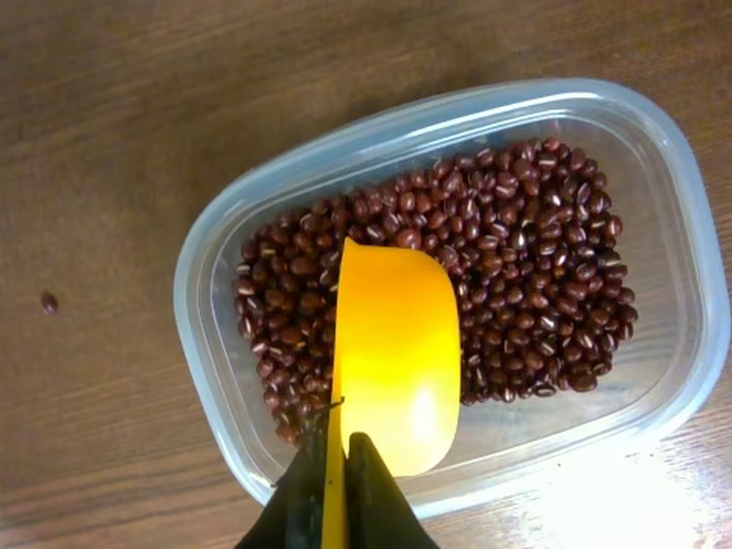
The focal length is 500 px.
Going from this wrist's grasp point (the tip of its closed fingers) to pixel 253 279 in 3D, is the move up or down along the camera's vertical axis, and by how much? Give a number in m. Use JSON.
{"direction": "up", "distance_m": 0.033}

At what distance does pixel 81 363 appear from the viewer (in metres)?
0.218

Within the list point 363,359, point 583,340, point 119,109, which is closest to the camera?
point 363,359

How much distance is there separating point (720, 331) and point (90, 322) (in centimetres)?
23.9

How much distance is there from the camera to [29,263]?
0.697ft

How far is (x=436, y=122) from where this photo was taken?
0.143 meters

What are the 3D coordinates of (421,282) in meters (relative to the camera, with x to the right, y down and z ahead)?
(0.014, 0.002, 0.126)

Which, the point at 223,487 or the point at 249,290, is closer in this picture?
the point at 249,290

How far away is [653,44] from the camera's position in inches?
8.49

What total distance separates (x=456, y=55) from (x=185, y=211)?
0.135 metres

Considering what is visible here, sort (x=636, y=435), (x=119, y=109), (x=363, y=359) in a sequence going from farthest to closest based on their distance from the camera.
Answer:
(x=119, y=109) > (x=636, y=435) > (x=363, y=359)

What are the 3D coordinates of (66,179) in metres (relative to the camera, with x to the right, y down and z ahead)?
(-0.131, -0.042, 0.210)

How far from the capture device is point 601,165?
0.172 meters

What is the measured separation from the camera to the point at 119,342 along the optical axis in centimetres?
21.8

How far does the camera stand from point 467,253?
7.27 inches

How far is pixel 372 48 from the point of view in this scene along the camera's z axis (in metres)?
0.210

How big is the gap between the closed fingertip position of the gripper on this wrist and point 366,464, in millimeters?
19

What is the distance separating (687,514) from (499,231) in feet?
0.580

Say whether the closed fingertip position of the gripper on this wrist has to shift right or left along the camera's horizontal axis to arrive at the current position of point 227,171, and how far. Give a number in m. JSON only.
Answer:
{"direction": "left", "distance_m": 0.055}

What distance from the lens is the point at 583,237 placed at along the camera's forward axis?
0.177 meters

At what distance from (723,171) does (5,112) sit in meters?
0.315

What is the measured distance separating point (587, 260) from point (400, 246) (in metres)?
0.067

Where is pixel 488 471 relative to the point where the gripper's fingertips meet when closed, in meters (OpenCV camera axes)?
(0.043, 0.027, 0.062)

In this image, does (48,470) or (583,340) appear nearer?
(583,340)

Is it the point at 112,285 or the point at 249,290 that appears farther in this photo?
the point at 112,285

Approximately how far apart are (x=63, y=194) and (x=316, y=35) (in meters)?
0.130

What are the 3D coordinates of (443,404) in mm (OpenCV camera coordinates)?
(18, 31, 120)
